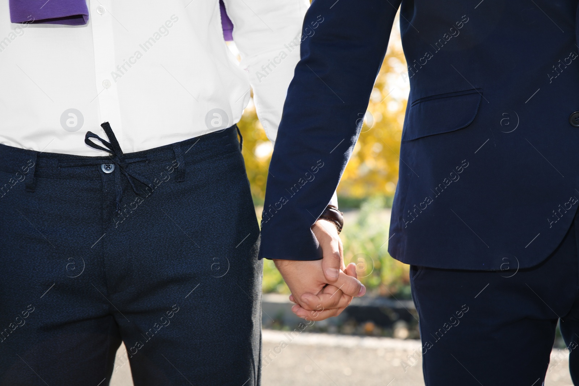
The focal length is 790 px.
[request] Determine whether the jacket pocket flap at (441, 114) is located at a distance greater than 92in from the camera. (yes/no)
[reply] No.
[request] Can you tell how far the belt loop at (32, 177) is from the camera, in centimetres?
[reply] 104.7cm.
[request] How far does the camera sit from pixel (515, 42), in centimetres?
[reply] 101.6cm.
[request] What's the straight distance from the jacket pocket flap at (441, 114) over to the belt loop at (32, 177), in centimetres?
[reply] 55.3cm.
